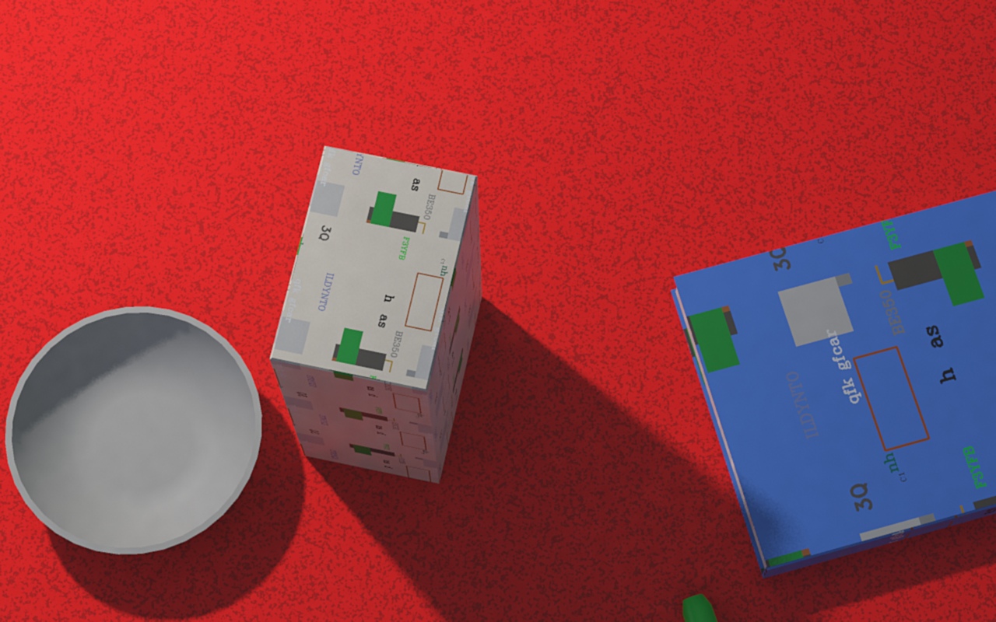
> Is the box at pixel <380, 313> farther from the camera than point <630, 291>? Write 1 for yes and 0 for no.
0
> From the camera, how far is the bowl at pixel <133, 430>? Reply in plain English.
41.5 inches from the camera.
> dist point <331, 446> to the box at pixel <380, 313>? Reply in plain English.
That's roughly 5.3 inches.
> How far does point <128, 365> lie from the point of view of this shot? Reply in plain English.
Depth: 41.8 inches.
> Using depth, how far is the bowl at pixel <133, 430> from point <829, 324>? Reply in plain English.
The distance is about 13.3 inches.
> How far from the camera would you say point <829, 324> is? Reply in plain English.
It's 41.4 inches away.
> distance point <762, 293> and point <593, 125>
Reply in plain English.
It's about 5.0 inches.
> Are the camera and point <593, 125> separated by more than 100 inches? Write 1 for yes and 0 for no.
0
